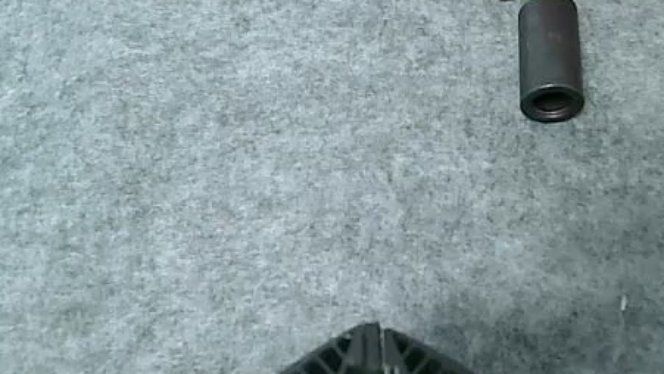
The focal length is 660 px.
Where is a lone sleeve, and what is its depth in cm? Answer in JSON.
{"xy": [552, 56], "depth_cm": 19.0}
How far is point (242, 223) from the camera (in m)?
0.191
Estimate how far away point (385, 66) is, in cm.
21.2
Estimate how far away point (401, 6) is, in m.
0.223
